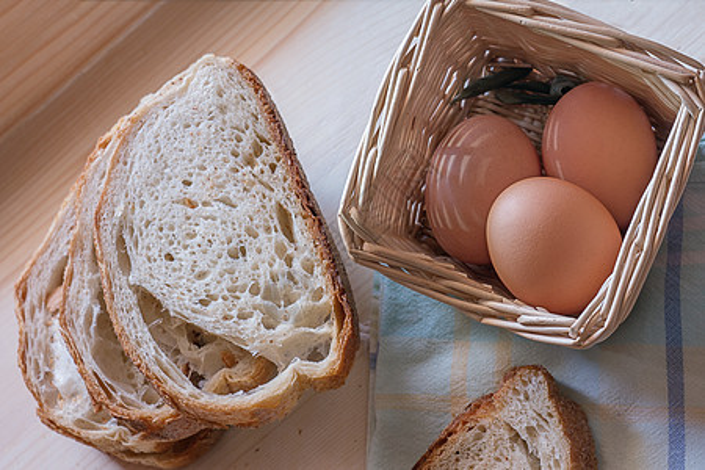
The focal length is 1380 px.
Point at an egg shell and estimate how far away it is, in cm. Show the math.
Location: (602, 146)
Endpoints: (571, 91), (635, 209)
Size in pixels = √((635 − 571)² + (209 − 91)²) = 134 px
True size ≈ 4.9 cm
Distance from the camera = focal length × true size / size in pixels = 1380 × 4.9 / 134 = 50.5 cm
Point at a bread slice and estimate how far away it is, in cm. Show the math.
Location: (221, 253)
Endpoints: (177, 77), (262, 422)
Size in pixels = √((262 − 177)² + (422 − 77)²) = 355 px
True size ≈ 14.3 cm
Distance from the camera = focal length × true size / size in pixels = 1380 × 14.3 / 355 = 55.6 cm
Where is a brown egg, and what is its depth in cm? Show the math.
Location: (473, 180)
Endpoints: (445, 251), (502, 118)
Size in pixels = √((502 − 445)² + (251 − 118)²) = 145 px
True size ≈ 5.5 cm
Distance from the camera = focal length × true size / size in pixels = 1380 × 5.5 / 145 = 52.3 cm
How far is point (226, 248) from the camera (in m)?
0.55
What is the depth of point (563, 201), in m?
0.49
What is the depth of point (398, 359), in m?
0.56
